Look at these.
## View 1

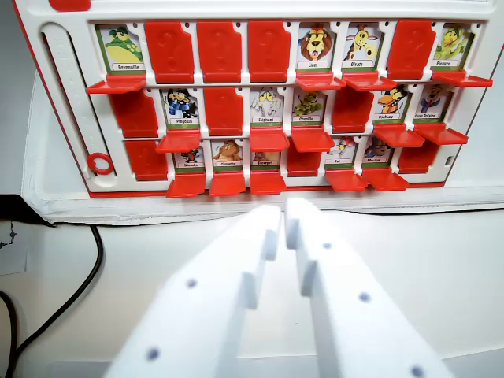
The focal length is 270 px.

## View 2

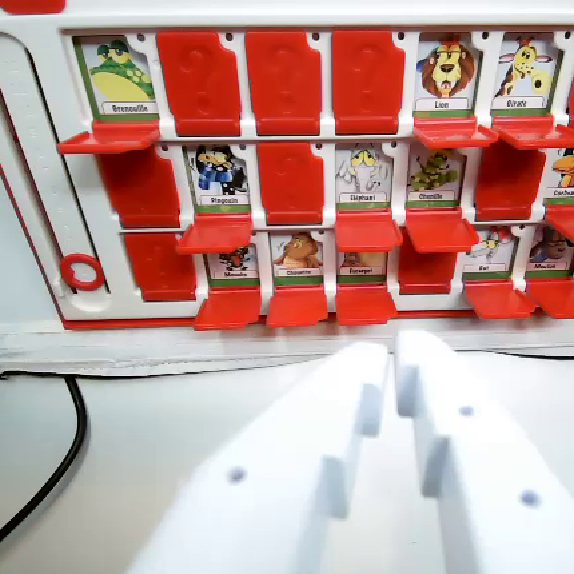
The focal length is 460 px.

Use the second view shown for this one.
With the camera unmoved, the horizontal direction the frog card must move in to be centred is right.
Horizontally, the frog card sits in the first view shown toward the left.
